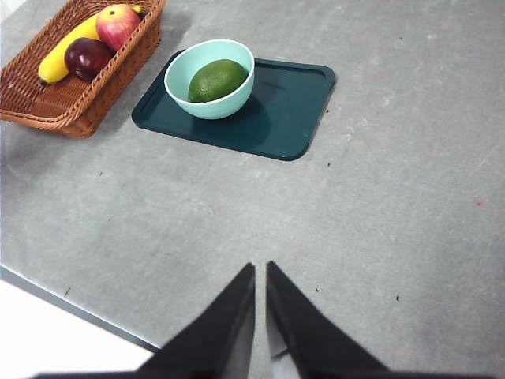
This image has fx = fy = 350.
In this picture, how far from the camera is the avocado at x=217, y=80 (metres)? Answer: 0.462
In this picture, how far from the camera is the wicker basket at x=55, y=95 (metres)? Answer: 0.570
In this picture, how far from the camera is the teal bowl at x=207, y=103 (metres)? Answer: 0.430
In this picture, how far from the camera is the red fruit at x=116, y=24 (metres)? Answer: 0.539
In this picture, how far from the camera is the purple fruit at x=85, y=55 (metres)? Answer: 0.525
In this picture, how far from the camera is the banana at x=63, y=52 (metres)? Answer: 0.556
